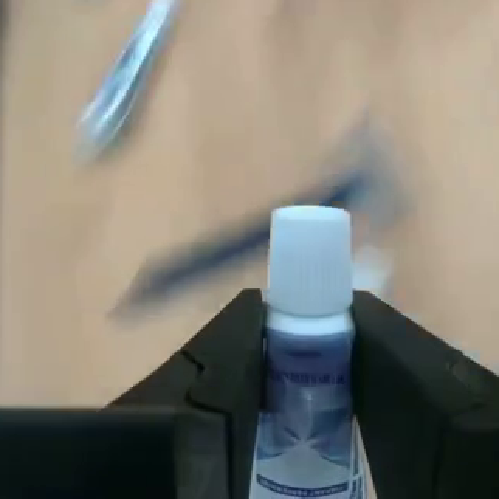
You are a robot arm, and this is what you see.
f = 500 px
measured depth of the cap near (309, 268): 9.5 centimeters
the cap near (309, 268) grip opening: 1.6 centimeters
